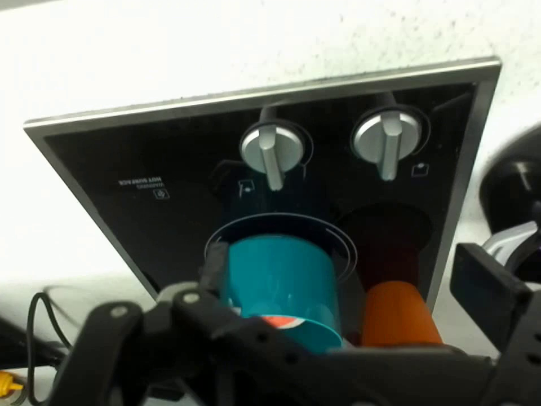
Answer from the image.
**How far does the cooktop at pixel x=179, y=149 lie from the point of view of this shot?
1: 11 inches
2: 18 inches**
1: 11 inches

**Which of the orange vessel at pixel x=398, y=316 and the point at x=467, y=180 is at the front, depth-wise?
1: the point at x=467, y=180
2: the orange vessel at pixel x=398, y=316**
1: the point at x=467, y=180

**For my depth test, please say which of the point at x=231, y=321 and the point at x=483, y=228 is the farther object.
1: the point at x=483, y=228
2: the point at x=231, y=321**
1: the point at x=483, y=228

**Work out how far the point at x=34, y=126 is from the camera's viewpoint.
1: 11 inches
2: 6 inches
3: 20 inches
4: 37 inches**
1: 11 inches

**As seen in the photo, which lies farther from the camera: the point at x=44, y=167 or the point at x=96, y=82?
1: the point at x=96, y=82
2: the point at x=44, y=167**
2: the point at x=44, y=167

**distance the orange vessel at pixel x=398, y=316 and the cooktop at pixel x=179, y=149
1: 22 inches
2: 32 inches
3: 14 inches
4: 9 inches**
4: 9 inches

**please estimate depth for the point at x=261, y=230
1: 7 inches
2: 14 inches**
2: 14 inches

